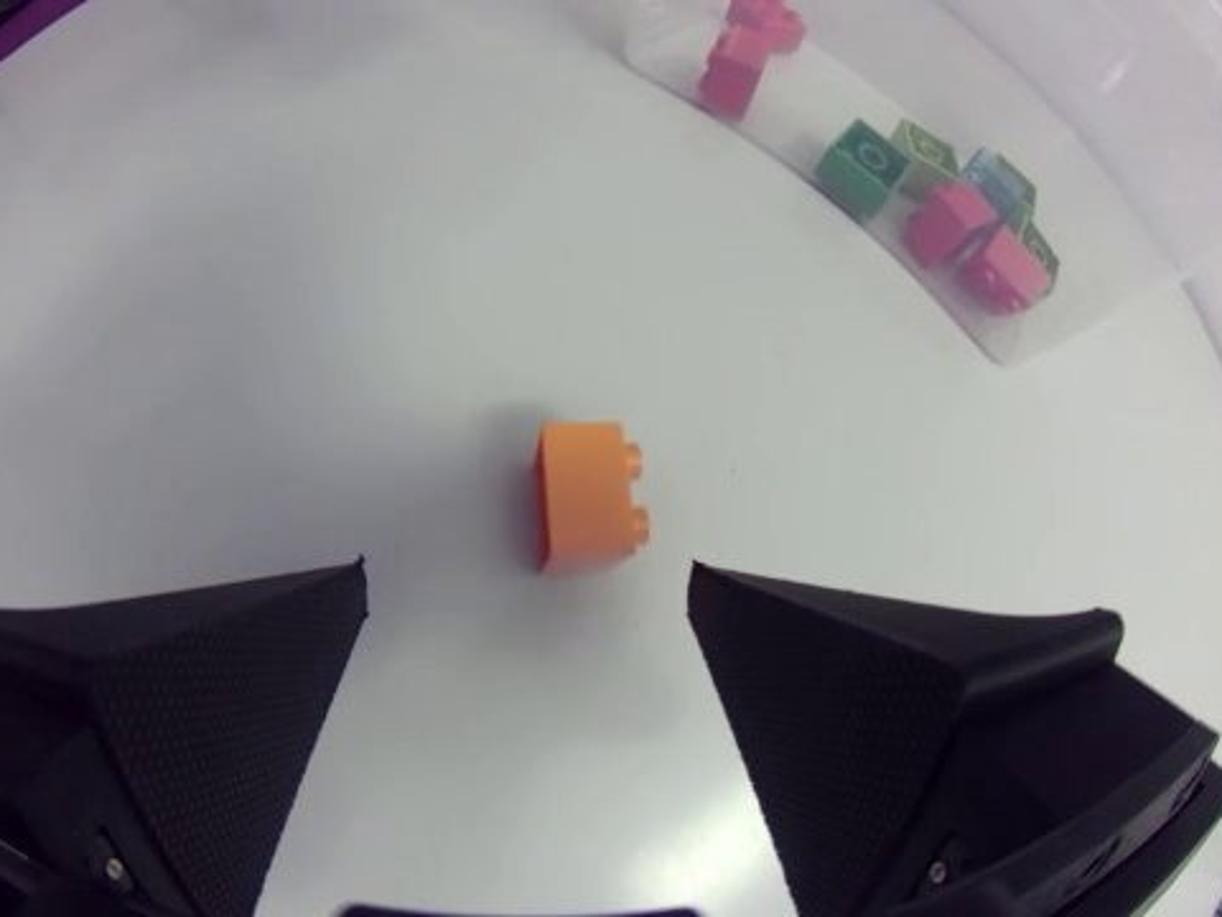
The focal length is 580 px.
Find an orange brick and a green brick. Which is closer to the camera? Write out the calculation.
Orange brick: pixel (589, 462), depth ≈ 13.1 cm
Green brick: pixel (859, 166), depth ≈ 18.3 cm
Depths: 13.1 < 18.3
Answer: orange brick
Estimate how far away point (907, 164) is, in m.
0.163
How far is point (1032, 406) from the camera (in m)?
0.183
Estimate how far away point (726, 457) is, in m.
0.167
